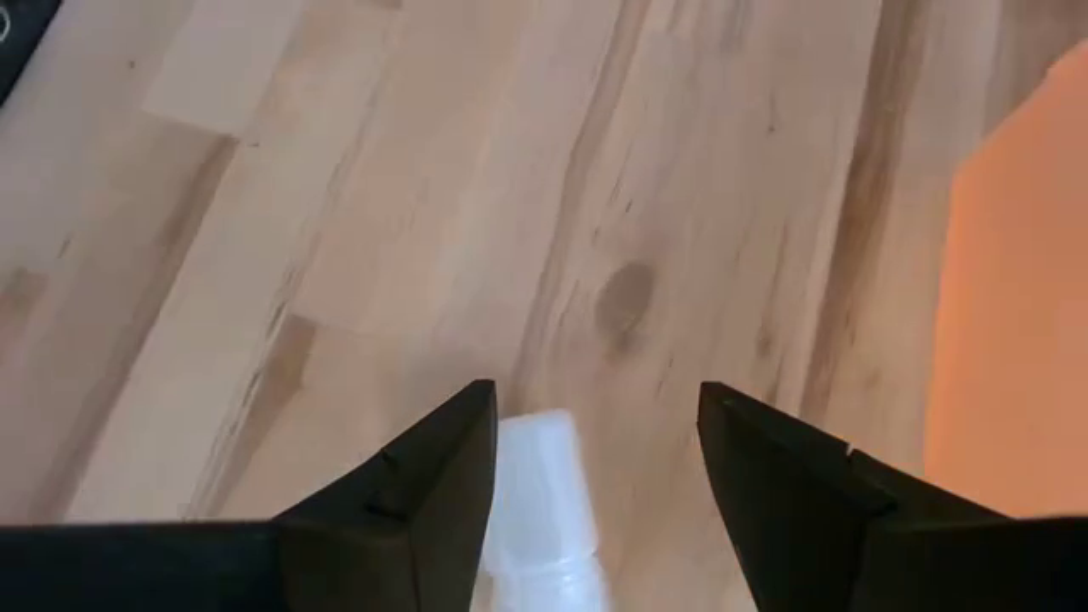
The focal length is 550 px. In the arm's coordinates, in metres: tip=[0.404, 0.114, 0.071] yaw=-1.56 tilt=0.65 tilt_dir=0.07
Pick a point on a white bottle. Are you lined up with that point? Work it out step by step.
White bottle: pixel (544, 512)
Going straight down, the gripper lands at: (596, 428)
Offset right in the picture ≈ -0.015 m
Offset up in the picture ≈ -0.025 m
Picture right, in the arm's axes = (cos(yaw), sin(yaw)) = (cos(-1.56), sin(-1.56)) = (0.011, -1.000)
Picture up, in the arm's axes = (-sin(yaw), cos(yaw)) = (1.000, 0.011)
Move = offset right * picture right + offset up * picture up = -0.015 * (0.011, -1.000) + (-0.025) * (1.000, 0.011) = (-0.025, 0.015) m
New position = tip + move = (0.404, 0.114) + (-0.025, 0.015) = (0.379, 0.129) m
Length of the move = sqrt((-0.025)^2 + 0.015^2) = 0.029 m
Lined up (within 0.02 m)? 0.029 >= 0.02, so no
